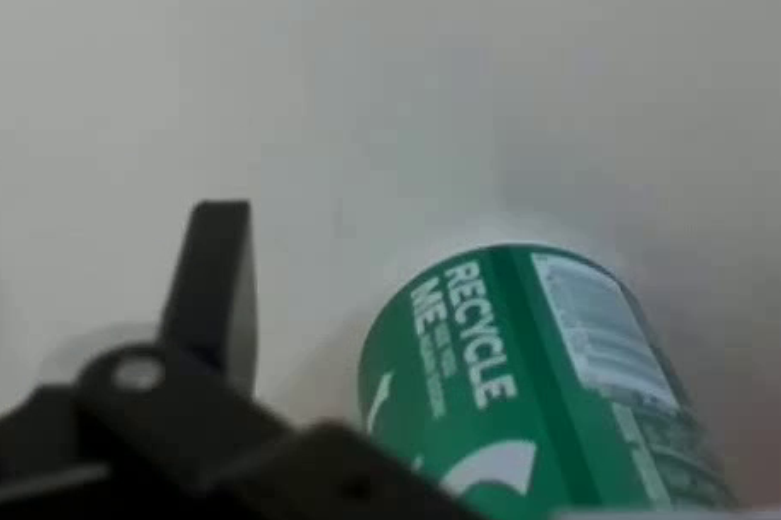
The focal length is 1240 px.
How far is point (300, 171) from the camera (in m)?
0.23
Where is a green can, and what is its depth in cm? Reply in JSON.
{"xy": [520, 394], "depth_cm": 19.4}
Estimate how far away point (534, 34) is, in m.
0.22
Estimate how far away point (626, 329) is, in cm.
21.9
